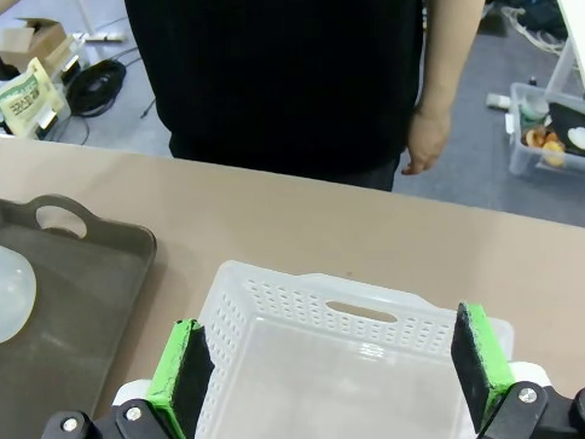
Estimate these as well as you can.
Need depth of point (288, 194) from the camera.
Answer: Point (288, 194) sits 43.6 cm from the camera.
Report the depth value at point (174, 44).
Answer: The camera sees point (174, 44) at a depth of 43.7 cm.
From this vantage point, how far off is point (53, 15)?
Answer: Looking through the camera, point (53, 15) is about 257.8 cm away.
